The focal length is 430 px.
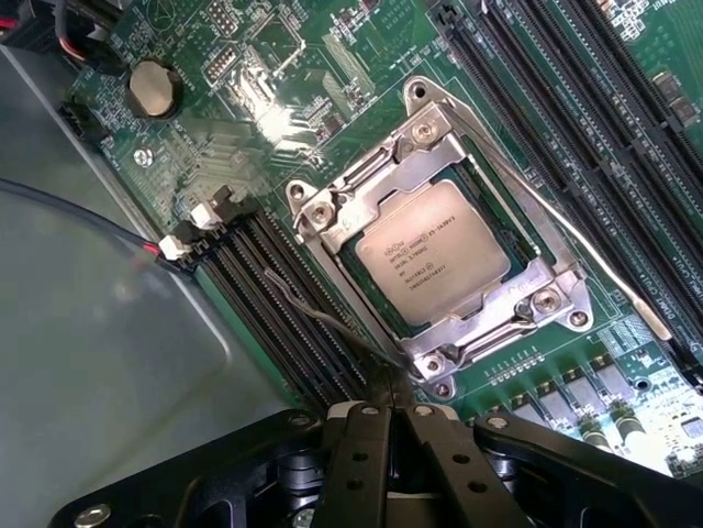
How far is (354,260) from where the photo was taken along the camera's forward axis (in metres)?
0.163

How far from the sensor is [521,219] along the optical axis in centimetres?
14.3

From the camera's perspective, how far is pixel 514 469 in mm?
98

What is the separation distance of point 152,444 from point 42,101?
148mm

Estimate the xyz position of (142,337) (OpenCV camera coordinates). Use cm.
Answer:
(-7.5, 2.5, 15.5)

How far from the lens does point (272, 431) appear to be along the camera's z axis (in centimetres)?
10.1

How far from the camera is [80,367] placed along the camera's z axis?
0.431 ft

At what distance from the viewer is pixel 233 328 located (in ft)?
0.621

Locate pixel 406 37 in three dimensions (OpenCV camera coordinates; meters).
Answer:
(0.019, -0.076, 0.142)

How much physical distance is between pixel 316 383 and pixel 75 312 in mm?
94

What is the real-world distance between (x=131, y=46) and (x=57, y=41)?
0.082 ft

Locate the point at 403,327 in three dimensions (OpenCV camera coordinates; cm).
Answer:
(2.0, 2.2, 16.4)

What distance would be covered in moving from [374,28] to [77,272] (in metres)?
0.131

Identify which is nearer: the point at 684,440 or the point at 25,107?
the point at 684,440

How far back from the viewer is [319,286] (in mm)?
173

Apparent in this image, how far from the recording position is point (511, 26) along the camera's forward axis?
0.130 meters

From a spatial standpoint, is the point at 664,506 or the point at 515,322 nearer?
the point at 664,506

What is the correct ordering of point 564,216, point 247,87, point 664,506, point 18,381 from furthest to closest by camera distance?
point 247,87 → point 564,216 → point 18,381 → point 664,506

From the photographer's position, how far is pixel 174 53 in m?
0.166

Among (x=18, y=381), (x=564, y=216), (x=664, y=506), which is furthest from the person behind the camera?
(x=564, y=216)

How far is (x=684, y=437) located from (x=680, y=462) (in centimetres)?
1.1

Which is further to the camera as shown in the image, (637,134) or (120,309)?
(120,309)

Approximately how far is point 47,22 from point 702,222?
22.1 cm
